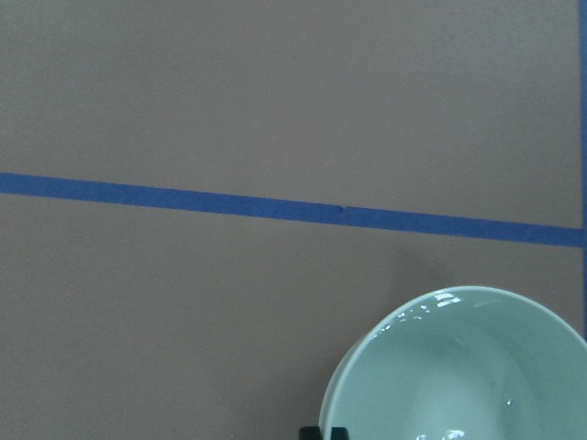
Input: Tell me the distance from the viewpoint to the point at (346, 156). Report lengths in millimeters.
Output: About 223 mm.
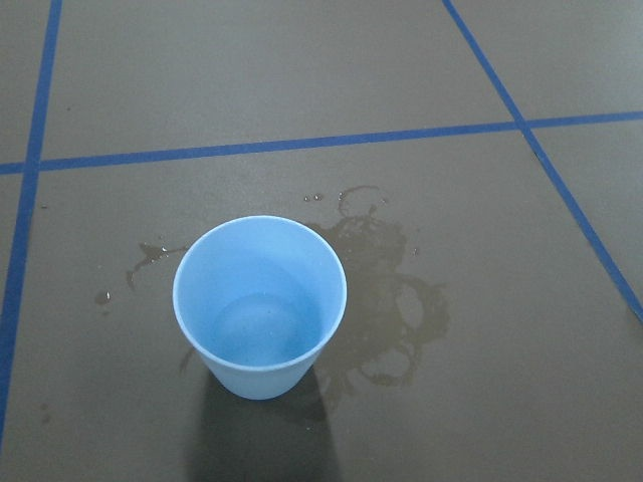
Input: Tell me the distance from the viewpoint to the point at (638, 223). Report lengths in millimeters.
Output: About 368 mm.
